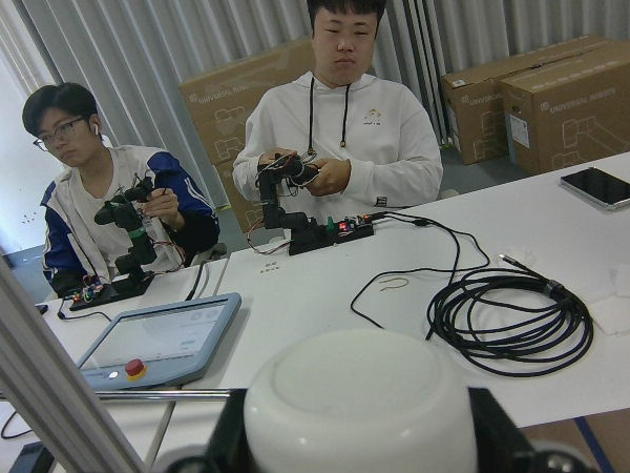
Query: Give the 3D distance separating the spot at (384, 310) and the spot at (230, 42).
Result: Around 2.645 meters.
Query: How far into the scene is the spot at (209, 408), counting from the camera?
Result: Roughly 0.760 meters.
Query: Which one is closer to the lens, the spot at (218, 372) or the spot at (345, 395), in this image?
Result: The spot at (345, 395) is closer to the camera.
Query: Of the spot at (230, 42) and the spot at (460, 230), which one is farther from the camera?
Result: The spot at (230, 42), it's more distant.
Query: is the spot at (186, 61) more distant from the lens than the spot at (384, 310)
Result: Yes.
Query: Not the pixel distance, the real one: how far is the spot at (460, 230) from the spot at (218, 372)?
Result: approx 0.538 meters
